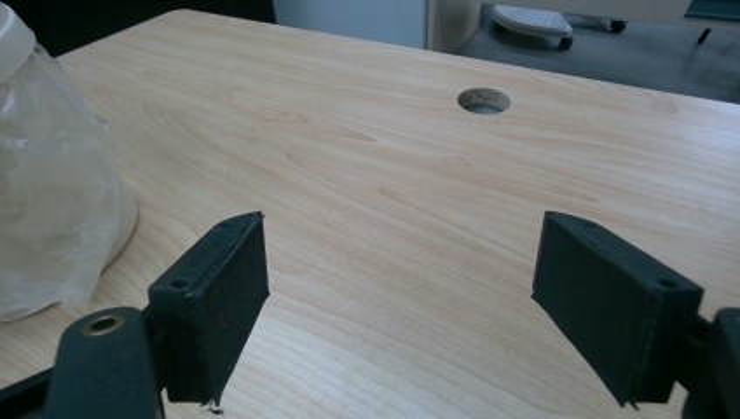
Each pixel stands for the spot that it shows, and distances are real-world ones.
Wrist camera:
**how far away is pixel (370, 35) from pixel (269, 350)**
Approx. 164.9 centimeters

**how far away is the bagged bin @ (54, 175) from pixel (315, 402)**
Approx. 17.7 centimeters

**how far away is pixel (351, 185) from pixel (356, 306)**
Approx. 10.3 centimeters

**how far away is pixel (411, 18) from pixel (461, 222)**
Approx. 145.3 centimeters

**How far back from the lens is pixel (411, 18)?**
Approx. 148.7 centimeters

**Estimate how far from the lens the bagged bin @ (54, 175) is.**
Approx. 19.6 centimeters

